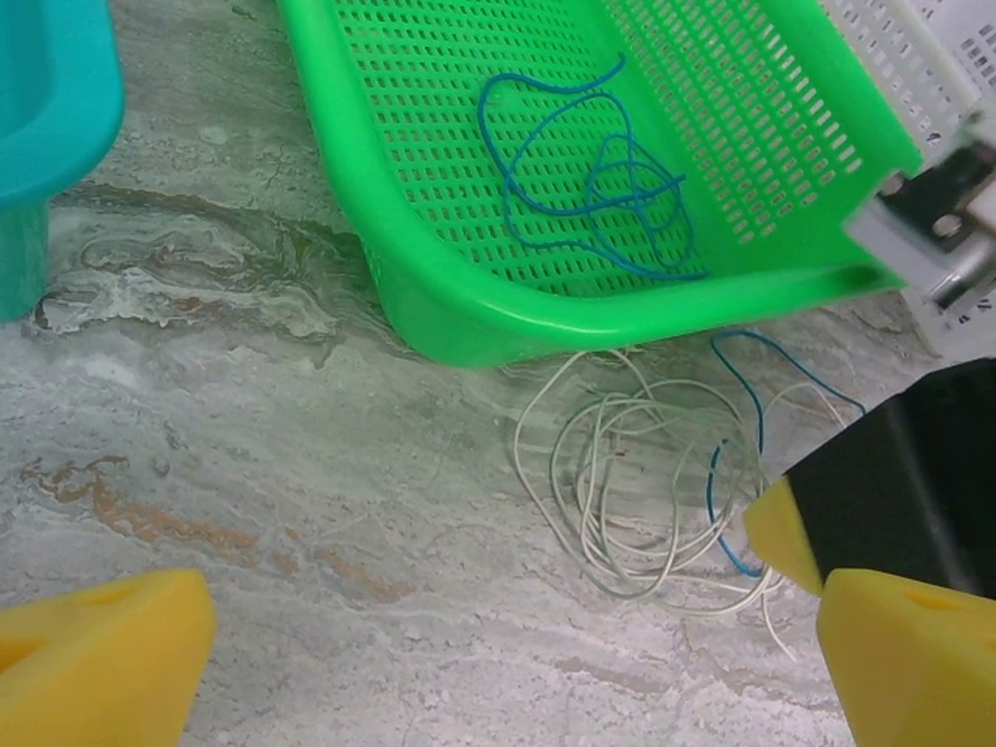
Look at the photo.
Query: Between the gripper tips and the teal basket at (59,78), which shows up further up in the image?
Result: the teal basket at (59,78)
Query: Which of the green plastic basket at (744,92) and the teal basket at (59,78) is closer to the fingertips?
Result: the teal basket
